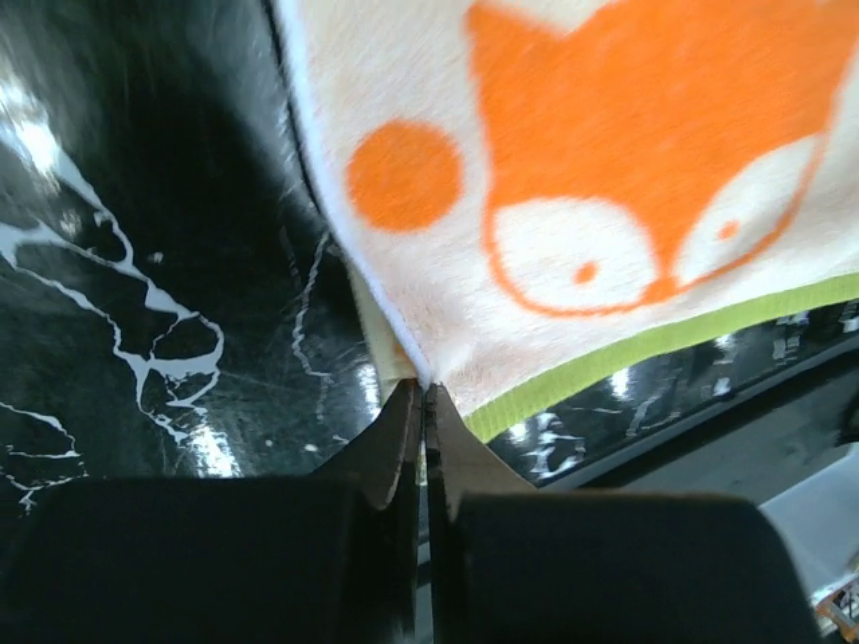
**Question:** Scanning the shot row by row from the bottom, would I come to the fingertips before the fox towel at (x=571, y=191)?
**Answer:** yes

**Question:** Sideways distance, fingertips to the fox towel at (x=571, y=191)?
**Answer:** 0.044 m to the right

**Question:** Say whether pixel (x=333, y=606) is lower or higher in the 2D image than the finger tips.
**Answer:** lower

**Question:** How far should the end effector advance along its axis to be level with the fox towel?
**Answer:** 0.053 m

